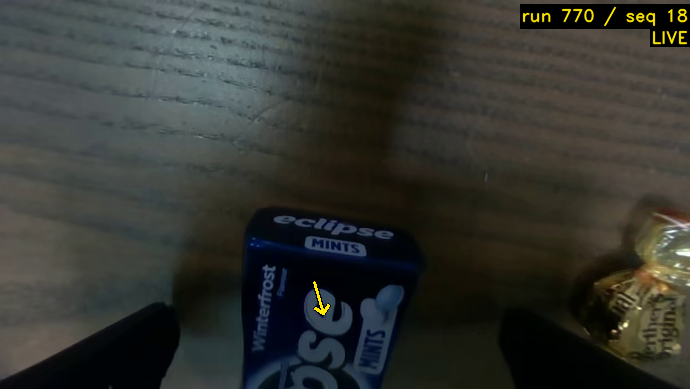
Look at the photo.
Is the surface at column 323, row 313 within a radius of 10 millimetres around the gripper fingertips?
no

